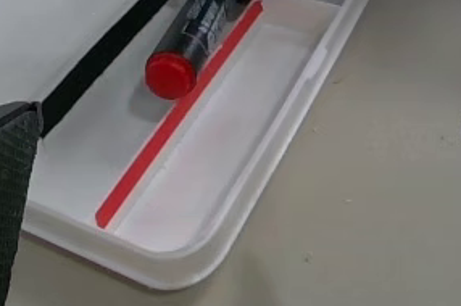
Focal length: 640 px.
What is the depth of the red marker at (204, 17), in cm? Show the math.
Real size ≈ 1.9 cm
Edge pixels: (184, 5), (223, 28)
Apparent size = √((223 - 184)² + (28 - 5)²) = 45 px
Distance = focal length · real size / apparent size = 640 · 1.9 / 45 = 27.0 cm
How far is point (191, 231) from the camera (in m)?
0.21
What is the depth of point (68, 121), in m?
0.25
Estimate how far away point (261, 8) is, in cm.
28.9
